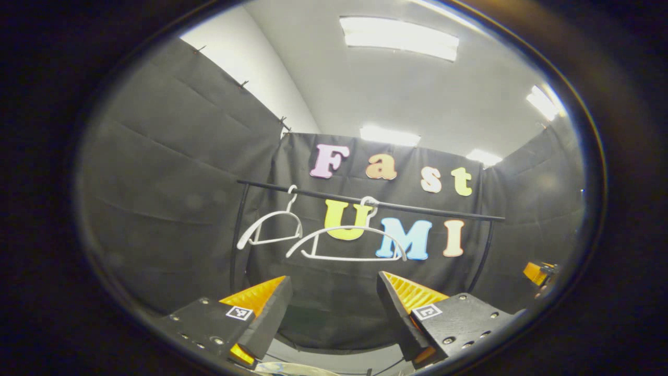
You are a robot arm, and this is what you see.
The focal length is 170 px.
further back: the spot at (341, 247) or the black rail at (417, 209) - the spot at (341, 247)
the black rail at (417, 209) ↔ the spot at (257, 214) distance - 1.1 m
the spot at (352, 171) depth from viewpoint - 1.3 m
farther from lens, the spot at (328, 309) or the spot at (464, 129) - the spot at (464, 129)
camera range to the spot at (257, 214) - 1.1 m
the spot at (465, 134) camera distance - 2.3 m
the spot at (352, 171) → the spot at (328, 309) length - 1.2 m
